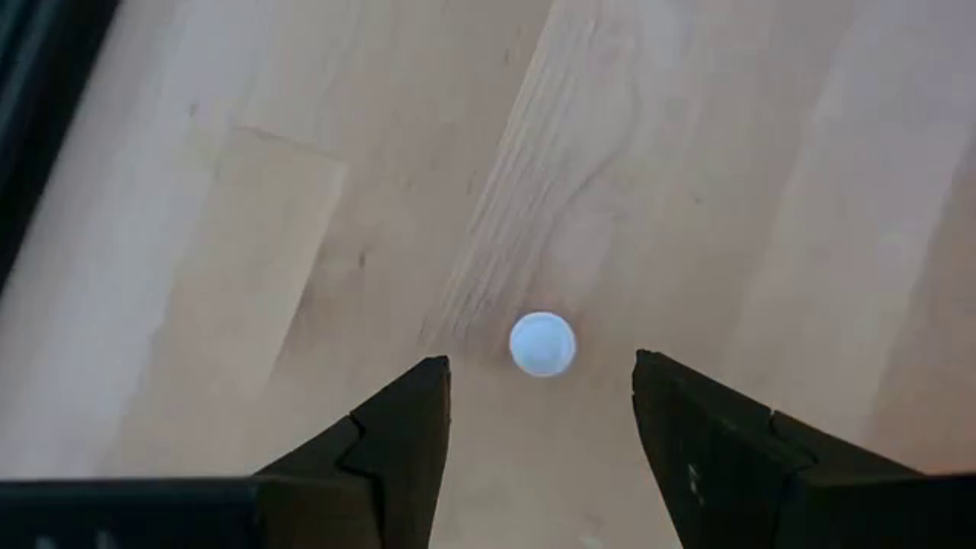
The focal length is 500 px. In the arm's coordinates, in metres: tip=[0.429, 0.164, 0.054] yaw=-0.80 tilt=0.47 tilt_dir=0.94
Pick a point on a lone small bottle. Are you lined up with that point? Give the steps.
Lone small bottle: at (543, 343)
Going straight down, the gripper lands at: (537, 362)
Gap right in the picture ≈ 0.001 m
Gap up in the picture ≈ 0.004 m
Picture right, in the arm's axes = (cos(yaw), sin(yaw)) = (cos(-0.80), sin(-0.80)) = (0.697, -0.717)
Picture up, in the arm's axes = (-sin(yaw), cos(yaw)) = (0.717, 0.697)
Move = gap right × picture right + gap up × picture up = 0.001 × (0.697, -0.717) + 0.004 × (0.717, 0.697) = (0.004, 0.002) m
New position = tip + move = (0.429, 0.164) + (0.004, 0.002) = (0.433, 0.166) m
Length of the move = √(0.004² + 0.002²) = 0.004 m
Lined up (within 0.02 m)? 0.004 < 0.02, so yes
